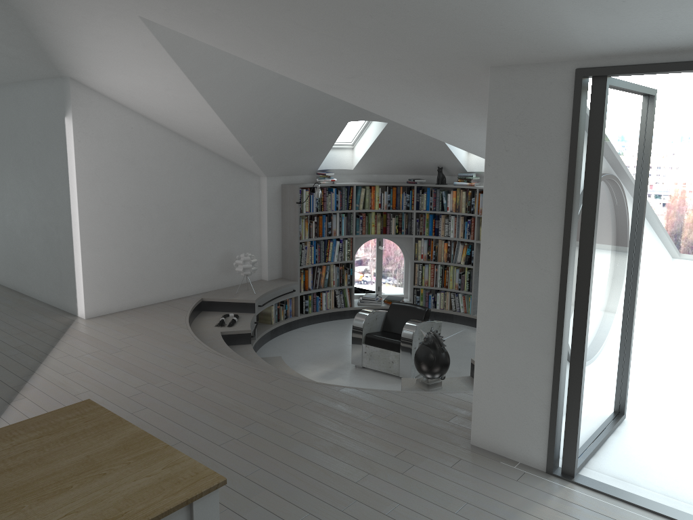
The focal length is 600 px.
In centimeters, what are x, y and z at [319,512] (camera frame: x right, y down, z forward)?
(-15, 148, 328)

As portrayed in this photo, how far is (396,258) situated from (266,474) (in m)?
22.6

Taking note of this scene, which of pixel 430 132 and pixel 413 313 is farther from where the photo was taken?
pixel 413 313

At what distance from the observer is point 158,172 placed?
7.16 m

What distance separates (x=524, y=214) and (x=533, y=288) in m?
0.45

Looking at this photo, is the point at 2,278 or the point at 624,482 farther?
the point at 2,278

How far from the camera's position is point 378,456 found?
3.87 meters

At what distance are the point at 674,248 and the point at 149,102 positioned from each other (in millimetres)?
5740

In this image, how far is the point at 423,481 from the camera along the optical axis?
11.8ft

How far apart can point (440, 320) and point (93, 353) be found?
16.9 feet

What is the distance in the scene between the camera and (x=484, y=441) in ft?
13.0

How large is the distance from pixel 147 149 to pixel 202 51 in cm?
236

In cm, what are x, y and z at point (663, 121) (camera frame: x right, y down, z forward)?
(984, -374, 1862)

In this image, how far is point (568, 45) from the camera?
3.17 metres

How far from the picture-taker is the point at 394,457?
385 cm

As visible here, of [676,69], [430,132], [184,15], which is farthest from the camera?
[430,132]

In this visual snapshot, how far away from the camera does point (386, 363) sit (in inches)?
273

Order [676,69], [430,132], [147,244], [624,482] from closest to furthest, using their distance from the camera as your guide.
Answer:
1. [676,69]
2. [624,482]
3. [430,132]
4. [147,244]

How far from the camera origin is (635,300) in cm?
423

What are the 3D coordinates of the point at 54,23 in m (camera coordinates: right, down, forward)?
(-2.38, -1.78, 4.89)

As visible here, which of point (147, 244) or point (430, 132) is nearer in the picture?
point (430, 132)

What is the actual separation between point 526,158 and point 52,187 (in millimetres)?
5472

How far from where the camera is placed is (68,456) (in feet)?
7.56
